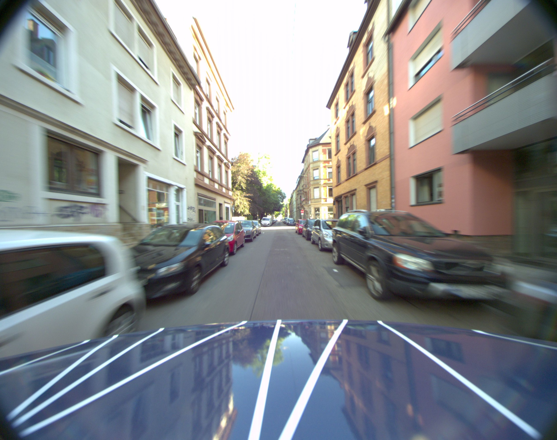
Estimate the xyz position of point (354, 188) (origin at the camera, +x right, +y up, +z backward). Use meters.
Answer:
(6.18, 2.80, -16.20)

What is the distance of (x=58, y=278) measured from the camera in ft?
6.10

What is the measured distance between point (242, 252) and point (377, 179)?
944cm

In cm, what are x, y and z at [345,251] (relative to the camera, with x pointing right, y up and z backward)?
(181, -81, -534)

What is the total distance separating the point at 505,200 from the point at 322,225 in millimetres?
6210

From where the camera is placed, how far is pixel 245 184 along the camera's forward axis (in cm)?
3854

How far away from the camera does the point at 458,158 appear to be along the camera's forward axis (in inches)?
251

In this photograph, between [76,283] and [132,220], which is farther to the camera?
[132,220]

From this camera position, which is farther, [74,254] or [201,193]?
[201,193]

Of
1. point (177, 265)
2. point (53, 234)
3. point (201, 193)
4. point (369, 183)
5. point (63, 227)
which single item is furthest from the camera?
point (201, 193)

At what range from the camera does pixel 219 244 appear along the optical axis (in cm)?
609

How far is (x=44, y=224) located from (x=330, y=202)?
34470mm

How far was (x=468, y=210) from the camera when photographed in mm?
6412

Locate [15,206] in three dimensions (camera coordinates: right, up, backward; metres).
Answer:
(-5.80, 0.35, -4.29)

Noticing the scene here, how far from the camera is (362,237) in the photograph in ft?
14.5

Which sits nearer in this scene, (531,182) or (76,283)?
(76,283)

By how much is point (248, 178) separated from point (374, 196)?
28.5 m

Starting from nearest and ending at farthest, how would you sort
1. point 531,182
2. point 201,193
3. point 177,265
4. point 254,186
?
point 177,265 < point 531,182 < point 201,193 < point 254,186

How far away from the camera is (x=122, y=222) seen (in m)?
8.05

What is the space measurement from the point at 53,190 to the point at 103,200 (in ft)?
3.69

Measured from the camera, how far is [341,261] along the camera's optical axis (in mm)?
5970

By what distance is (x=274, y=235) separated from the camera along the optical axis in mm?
19122

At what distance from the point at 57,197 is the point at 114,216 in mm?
1645
